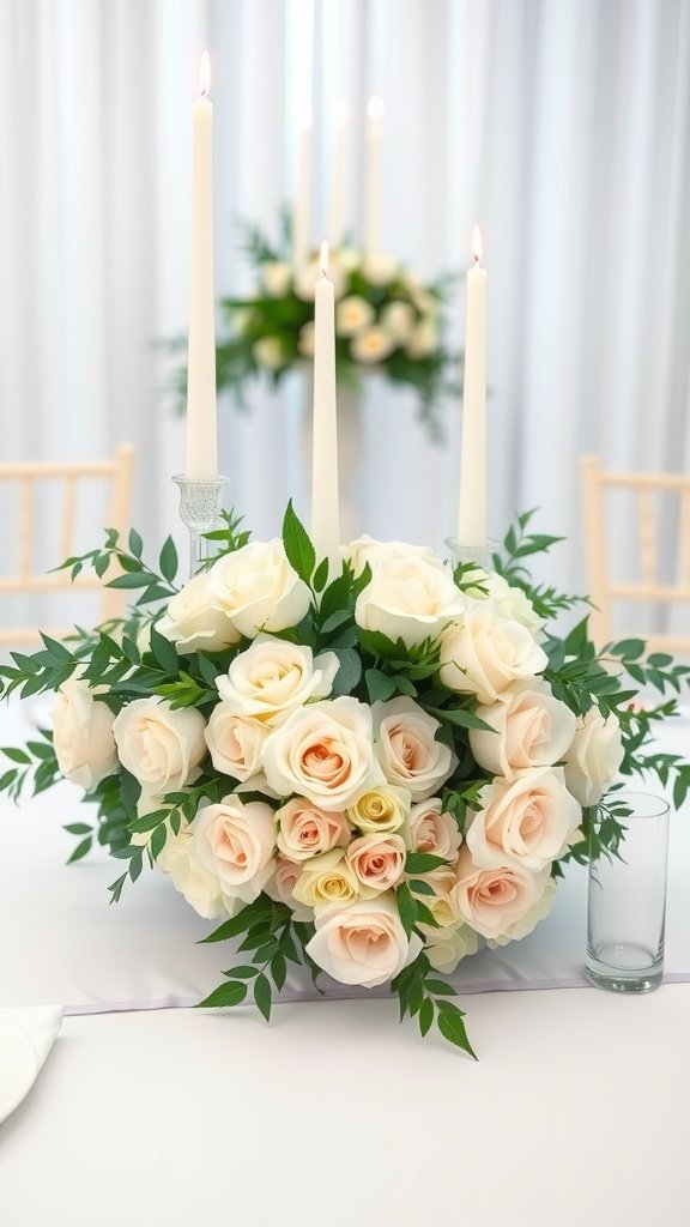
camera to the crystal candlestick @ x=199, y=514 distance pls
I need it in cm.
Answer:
Maybe 147.3 cm.
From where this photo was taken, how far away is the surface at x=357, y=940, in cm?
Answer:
Somewhere near 132.3 cm.
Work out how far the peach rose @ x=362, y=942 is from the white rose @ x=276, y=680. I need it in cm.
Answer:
They're about 18.1 cm apart.
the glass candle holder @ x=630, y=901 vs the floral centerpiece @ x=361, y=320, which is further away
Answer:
I think the floral centerpiece.
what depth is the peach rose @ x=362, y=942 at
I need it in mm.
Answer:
About 1322 mm.
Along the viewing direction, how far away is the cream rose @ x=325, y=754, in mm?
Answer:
Close to 1317 mm.
